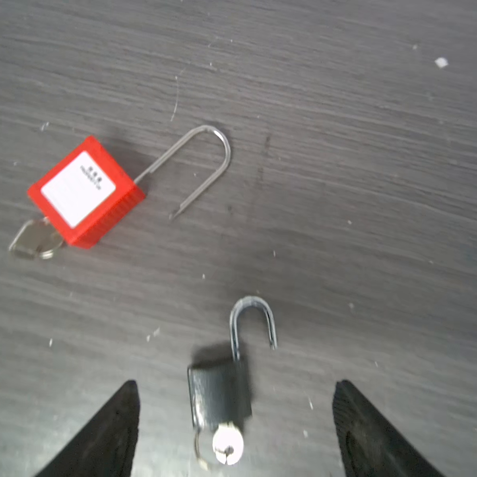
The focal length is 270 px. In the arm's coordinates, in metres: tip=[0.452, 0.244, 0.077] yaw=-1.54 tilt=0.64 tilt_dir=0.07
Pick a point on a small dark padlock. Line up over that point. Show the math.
Small dark padlock: pixel (218, 381)
Where the gripper would land: (239, 357)
Offset right in the image ~ -0.011 m
Offset up in the image ~ -0.011 m
Image right, in the arm's axes = (cos(yaw), sin(yaw)) = (cos(-1.54), sin(-1.54)) = (0.031, -1.000)
Image up, in the arm's axes = (-sin(yaw), cos(yaw)) = (1.000, 0.031)
Move = offset right * image right + offset up * image up = -0.011 * (0.031, -1.000) + (-0.011) * (1.000, 0.031) = (-0.011, 0.011) m
Target = tip + move = (0.452, 0.244) + (-0.011, 0.011) = (0.441, 0.255) m
Length of the move = sqrt((-0.011)**2 + 0.011**2) = 0.016 m
Lined up before moving (within 0.02 m)? 0.016 < 0.02, so yes
